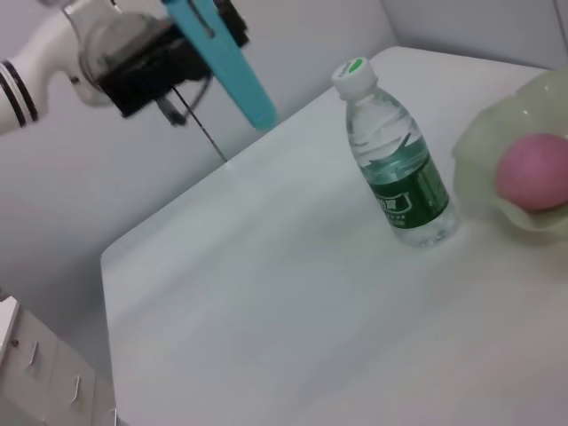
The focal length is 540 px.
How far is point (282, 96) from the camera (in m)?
0.907
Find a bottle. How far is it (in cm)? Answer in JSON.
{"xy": [389, 150], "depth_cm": 43.2}
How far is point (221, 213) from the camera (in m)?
0.747
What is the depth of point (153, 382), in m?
0.535
